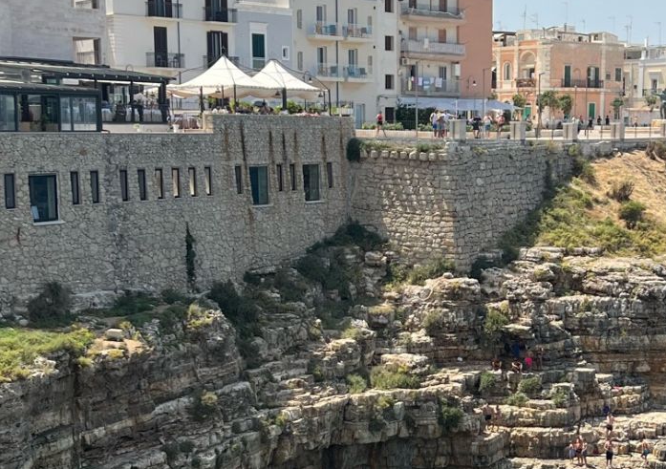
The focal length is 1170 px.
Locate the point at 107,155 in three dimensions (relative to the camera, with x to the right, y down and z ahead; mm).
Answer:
(-7922, -2773, 42431)

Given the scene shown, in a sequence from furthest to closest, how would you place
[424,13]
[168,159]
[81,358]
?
1. [424,13]
2. [168,159]
3. [81,358]

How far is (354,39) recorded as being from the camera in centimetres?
6674

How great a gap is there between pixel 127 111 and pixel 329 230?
1061 cm

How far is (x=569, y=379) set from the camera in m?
47.3

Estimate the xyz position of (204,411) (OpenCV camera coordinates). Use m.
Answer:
(-4.24, 5.83, 38.80)

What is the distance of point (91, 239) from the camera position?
4145 cm

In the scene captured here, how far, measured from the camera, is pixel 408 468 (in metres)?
45.2

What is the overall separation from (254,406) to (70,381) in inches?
305

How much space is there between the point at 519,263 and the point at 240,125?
1358 centimetres

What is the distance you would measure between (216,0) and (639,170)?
23418mm

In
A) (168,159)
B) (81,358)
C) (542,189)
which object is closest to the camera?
(81,358)

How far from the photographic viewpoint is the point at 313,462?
44.0m

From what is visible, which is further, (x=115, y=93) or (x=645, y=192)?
(x=645, y=192)

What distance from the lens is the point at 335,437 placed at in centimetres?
4341

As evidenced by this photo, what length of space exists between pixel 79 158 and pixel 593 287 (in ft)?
72.0

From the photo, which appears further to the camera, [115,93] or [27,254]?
[115,93]

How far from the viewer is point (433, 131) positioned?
57.1m

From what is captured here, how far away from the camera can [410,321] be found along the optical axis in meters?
48.1

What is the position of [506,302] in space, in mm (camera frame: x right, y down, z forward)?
(7366, 2865, 49124)

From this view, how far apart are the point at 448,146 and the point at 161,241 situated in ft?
45.9

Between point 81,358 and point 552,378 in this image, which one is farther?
point 552,378

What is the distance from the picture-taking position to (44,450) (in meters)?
33.9
